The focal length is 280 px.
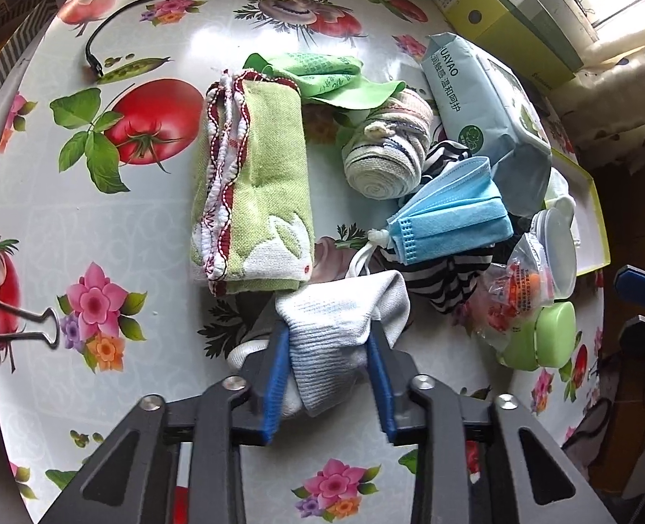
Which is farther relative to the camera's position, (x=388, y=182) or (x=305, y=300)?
(x=388, y=182)

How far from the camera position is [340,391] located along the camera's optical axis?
115 millimetres

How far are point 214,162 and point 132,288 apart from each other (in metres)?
0.078

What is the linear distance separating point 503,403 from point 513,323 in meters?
0.126

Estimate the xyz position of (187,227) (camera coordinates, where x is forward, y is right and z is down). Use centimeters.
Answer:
(13.7, -7.2, -1.8)

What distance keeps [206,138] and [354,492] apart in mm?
226

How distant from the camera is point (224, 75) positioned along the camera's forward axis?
0.118 m

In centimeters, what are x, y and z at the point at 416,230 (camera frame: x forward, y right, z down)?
(14.0, 4.8, -1.6)

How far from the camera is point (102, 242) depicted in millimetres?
119

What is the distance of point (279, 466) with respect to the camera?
0.435ft

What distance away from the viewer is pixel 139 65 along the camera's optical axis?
0.436 feet

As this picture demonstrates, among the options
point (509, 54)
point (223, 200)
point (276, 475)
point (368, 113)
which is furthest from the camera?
point (509, 54)

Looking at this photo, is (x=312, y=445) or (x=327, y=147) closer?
(x=312, y=445)

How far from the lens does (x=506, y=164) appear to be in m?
0.167

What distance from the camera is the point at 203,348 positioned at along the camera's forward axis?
13.1 centimetres

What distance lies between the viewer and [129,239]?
12.5cm

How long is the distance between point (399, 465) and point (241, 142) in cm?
21.7

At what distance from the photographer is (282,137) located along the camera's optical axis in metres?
0.128

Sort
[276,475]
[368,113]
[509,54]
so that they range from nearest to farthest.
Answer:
[276,475] → [368,113] → [509,54]

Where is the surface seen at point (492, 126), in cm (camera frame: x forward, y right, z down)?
(16.3, 12.5, -10.0)

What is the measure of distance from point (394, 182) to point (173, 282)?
127mm

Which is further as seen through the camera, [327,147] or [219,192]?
[327,147]

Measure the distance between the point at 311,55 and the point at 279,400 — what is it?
0.198 m
